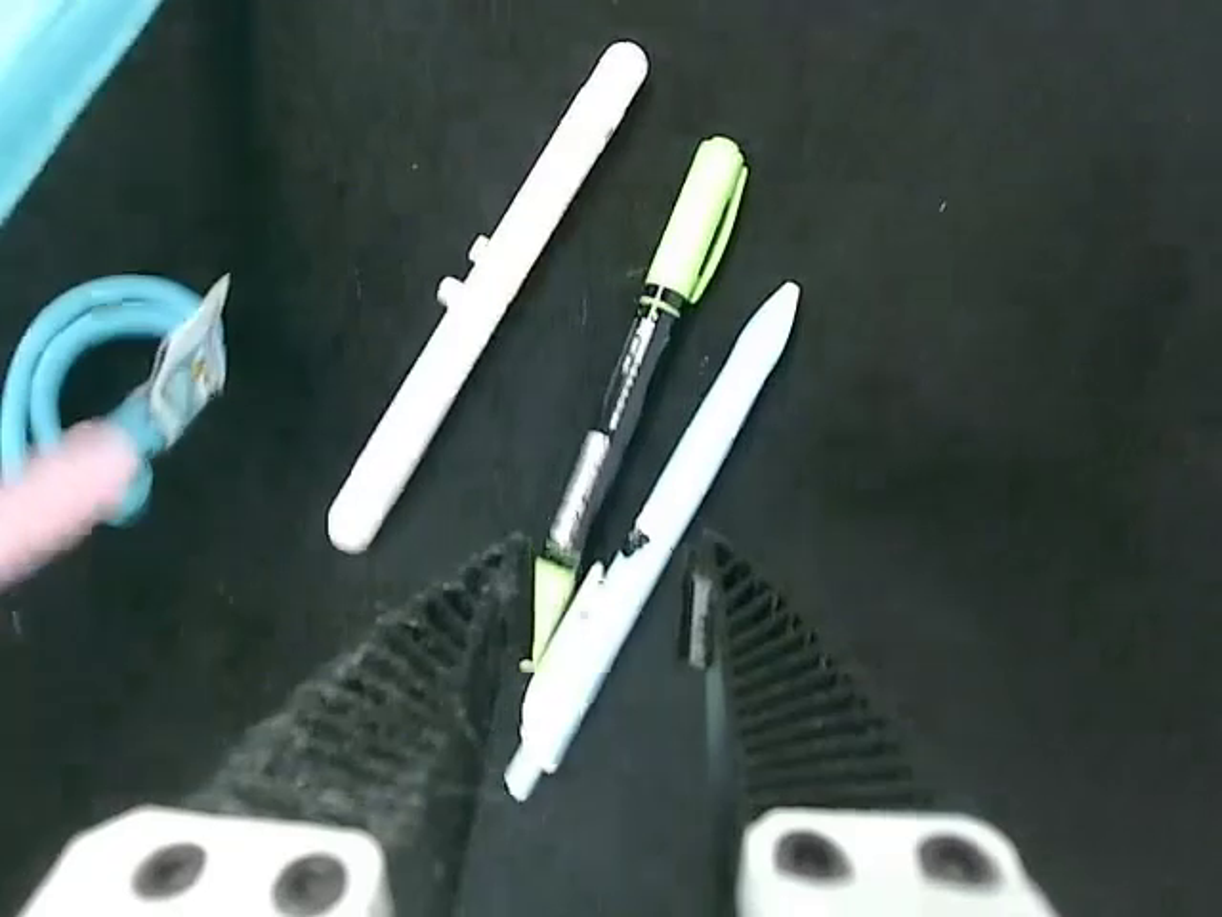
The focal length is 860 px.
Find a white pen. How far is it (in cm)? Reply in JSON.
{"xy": [608, 602], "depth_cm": 21.7}
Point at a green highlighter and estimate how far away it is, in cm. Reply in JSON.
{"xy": [684, 262], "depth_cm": 21.6}
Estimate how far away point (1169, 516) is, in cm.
23.4
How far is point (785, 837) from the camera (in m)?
0.08
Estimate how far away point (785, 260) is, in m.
0.23
